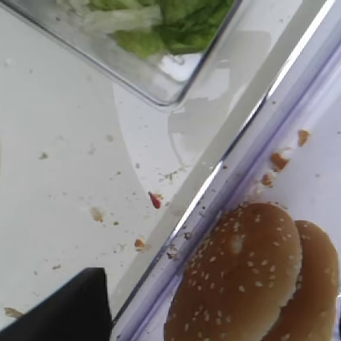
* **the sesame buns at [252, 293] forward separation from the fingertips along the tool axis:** 1.3 in.
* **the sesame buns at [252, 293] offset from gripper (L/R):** Right 0.4 in.
